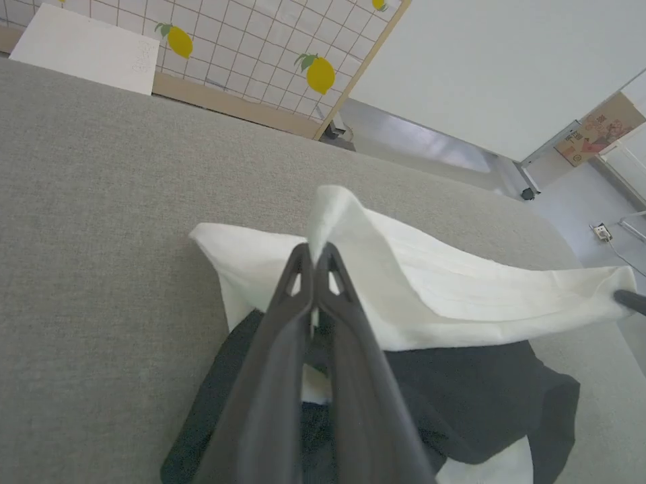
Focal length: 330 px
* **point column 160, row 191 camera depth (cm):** 25
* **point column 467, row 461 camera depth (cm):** 24
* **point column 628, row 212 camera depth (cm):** 277
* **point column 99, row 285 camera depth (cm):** 20
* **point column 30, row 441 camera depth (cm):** 15
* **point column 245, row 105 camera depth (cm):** 87
